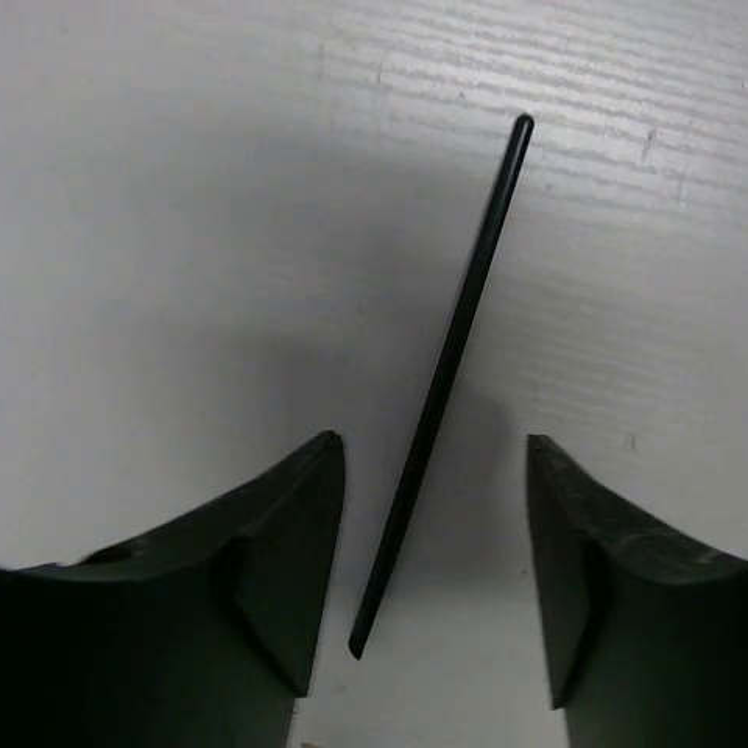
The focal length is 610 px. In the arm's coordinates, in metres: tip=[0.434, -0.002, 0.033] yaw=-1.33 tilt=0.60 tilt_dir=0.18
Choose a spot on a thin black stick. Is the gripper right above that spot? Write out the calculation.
Thin black stick: at (407, 491)
Going straight down, the gripper lands at: (434, 421)
Gap right in the image ≈ -0.007 m
Gap up in the image ≈ -0.022 m
Image right, in the arm's axes = (cos(yaw), sin(yaw)) = (cos(-1.33), sin(-1.33)) = (0.238, -0.971)
Image up, in the arm's axes = (-sin(yaw), cos(yaw)) = (0.971, 0.238)
Move = gap right × image right + gap up × image up = -0.007 × (0.238, -0.971) + (-0.022) × (0.971, 0.238) = (-0.023, 0.002) m
New position = tip + move = (0.434, -0.002) + (-0.023, 0.002) = (0.411, 0.000) m
Length of the move = √((-0.023)² + 0.002²) = 0.023 m
Lined up (within 0.02 m)? 0.023 ≥ 0.02, so no
